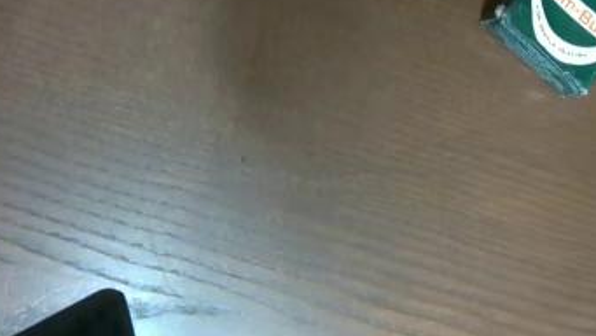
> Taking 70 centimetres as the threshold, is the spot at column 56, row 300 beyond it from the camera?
No.
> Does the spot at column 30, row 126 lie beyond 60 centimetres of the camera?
No.
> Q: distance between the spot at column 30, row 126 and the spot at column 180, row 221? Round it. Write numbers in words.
Seven centimetres.
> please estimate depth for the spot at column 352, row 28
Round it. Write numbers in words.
Twenty-seven centimetres.
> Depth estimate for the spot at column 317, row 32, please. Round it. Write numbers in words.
Twenty-seven centimetres.
